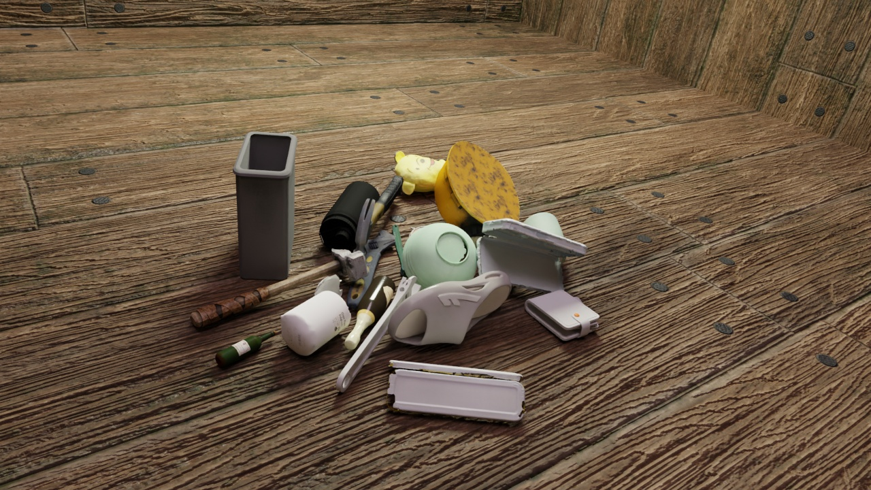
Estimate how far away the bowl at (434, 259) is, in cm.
117.8
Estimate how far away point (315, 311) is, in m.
0.997
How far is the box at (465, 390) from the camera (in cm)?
95.4
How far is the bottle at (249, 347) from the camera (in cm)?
98.3
